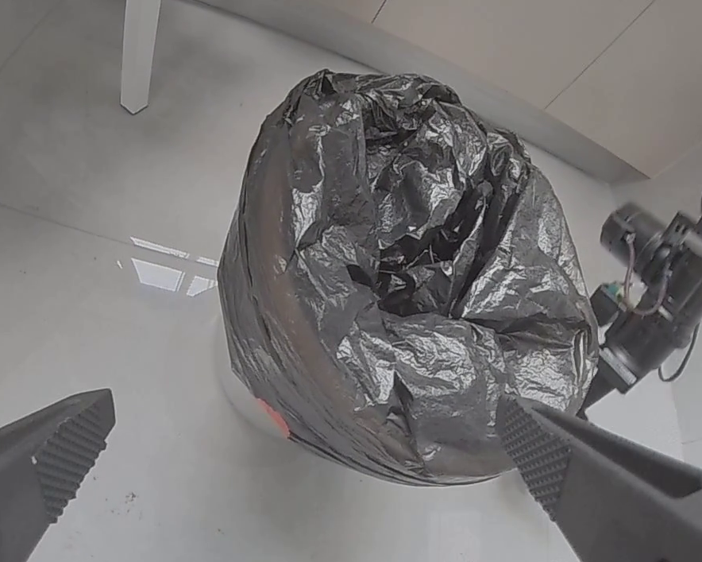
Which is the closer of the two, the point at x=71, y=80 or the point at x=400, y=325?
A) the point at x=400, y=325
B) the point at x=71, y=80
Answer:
A) the point at x=400, y=325
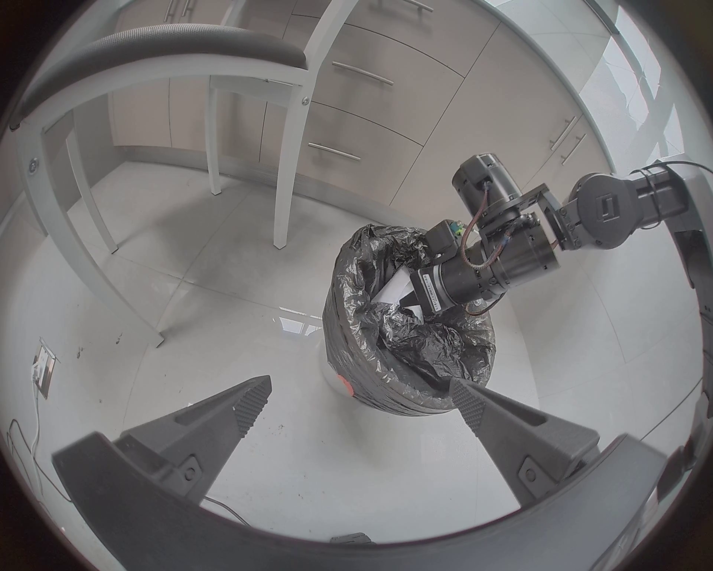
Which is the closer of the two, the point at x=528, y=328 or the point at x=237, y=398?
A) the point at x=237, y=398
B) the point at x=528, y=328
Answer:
A) the point at x=237, y=398
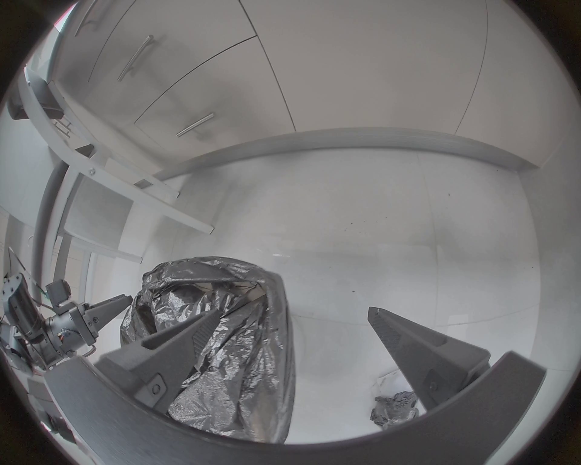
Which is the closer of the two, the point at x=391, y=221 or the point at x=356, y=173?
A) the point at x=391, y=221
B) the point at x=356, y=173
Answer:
A) the point at x=391, y=221
